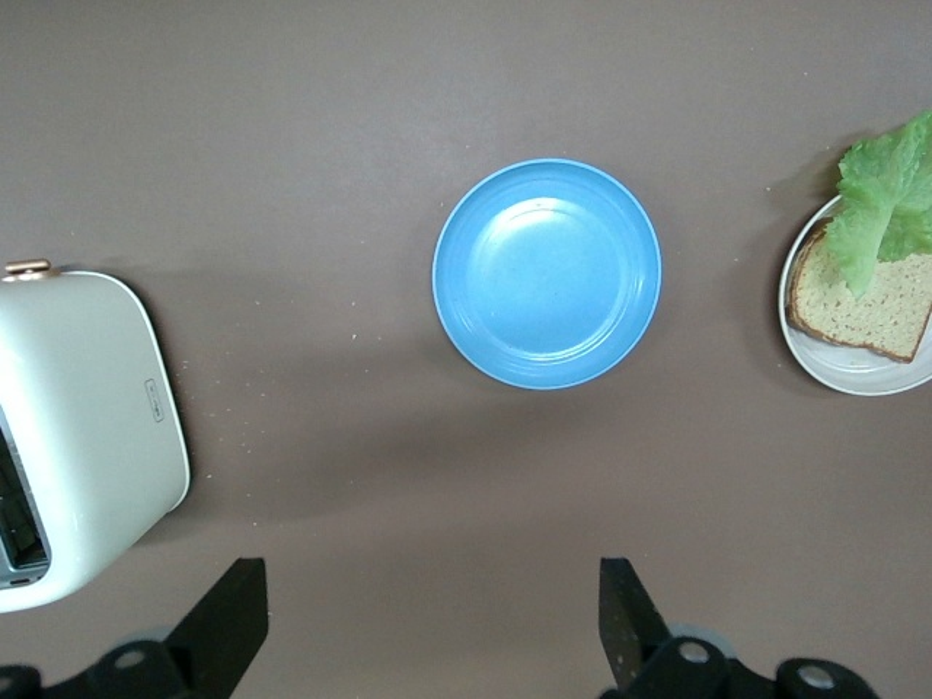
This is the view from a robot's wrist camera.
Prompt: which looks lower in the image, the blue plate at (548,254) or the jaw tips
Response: The jaw tips

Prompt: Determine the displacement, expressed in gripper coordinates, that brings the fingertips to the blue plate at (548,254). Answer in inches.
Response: 3.1 inches to the right, 4.8 inches up and 13.7 inches forward

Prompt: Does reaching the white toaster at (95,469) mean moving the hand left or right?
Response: Left

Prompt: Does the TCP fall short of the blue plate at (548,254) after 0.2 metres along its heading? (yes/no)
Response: Yes

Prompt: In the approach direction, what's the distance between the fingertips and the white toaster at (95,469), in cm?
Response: 22.8 centimetres

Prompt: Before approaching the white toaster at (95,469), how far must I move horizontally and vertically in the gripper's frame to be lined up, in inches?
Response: 10.0 inches to the left and 1.5 inches down

